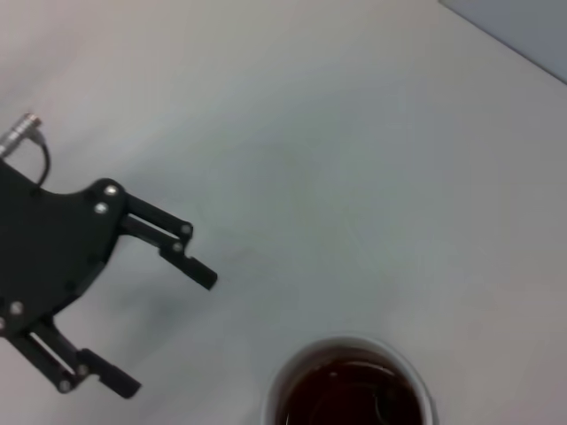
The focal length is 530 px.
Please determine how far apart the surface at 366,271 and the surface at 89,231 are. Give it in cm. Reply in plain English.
The actual distance between the surface at 366,271 and the surface at 89,231 is close to 18.9 centimetres.

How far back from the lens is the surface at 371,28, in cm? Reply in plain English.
The surface at 371,28 appears at a camera distance of 45.8 centimetres.

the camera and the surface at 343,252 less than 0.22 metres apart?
no

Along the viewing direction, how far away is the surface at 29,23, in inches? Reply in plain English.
Looking through the camera, the surface at 29,23 is about 21.2 inches away.

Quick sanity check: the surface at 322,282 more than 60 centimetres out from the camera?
no

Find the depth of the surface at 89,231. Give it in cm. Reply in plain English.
The estimated depth of the surface at 89,231 from the camera is 23.9 centimetres.

